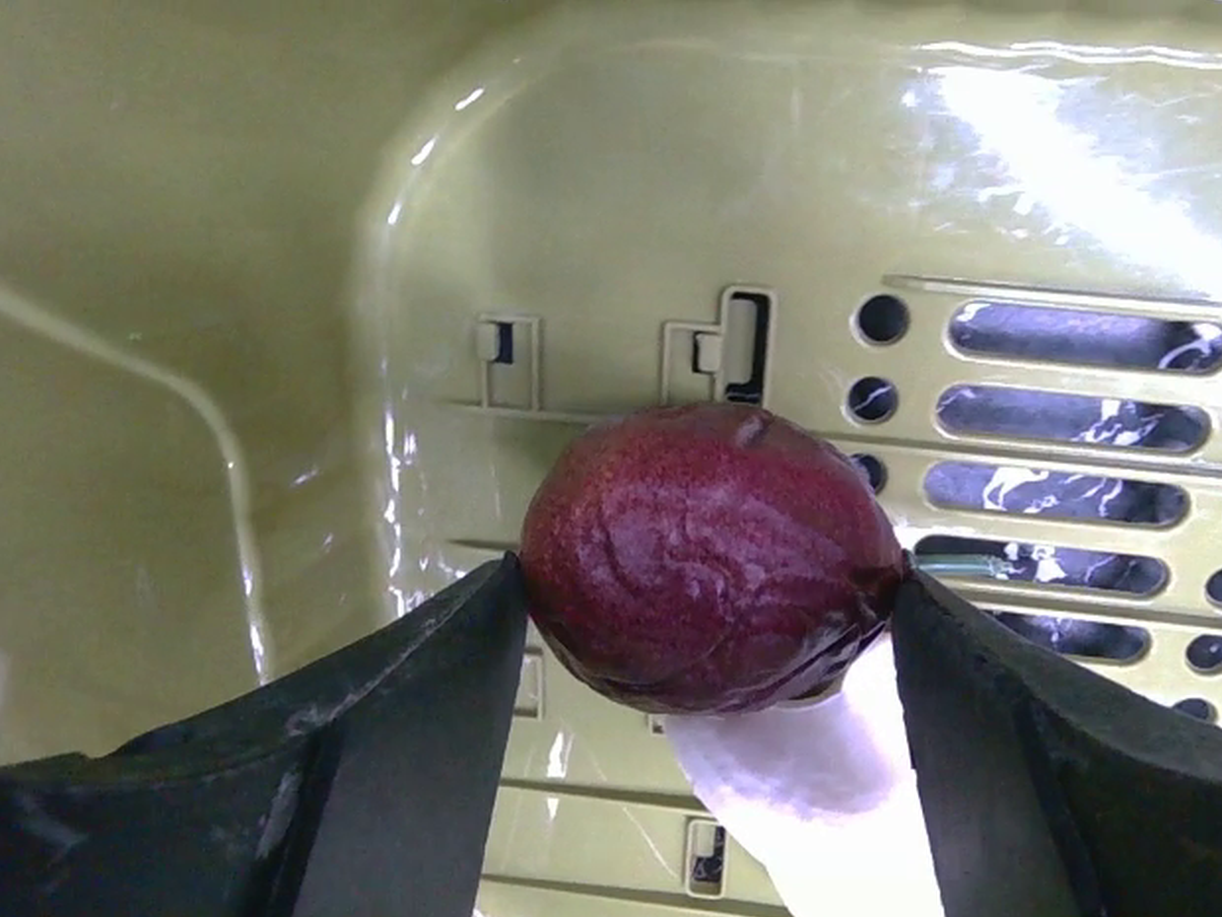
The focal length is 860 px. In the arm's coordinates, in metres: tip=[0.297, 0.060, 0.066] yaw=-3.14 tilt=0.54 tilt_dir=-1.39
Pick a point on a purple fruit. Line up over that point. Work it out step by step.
Purple fruit: pixel (712, 557)
Going straight down, the gripper lands at: (706, 584)
Offset right in the picture ≈ 0.004 m
Offset up in the picture ≈ 0.014 m
Picture right, in the arm's axes = (cos(yaw), sin(yaw)) = (cos(-3.14), sin(-3.14)) = (-1.000, -0.002)
Picture up, in the arm's axes = (-sin(yaw), cos(yaw)) = (0.002, -1.000)
Move = offset right · picture right + offset up · picture up = 0.004 · (-1.000, -0.002) + 0.014 · (0.002, -1.000) = (-0.004, -0.014) m
Target = tip + move = (0.297, 0.060) + (-0.004, -0.014) = (0.293, 0.046) m
Distance to move = √((-0.004)² + (-0.014)²) = 0.015 m
Lined up to begin with (within 0.02 m)? 0.015 < 0.02, so yes
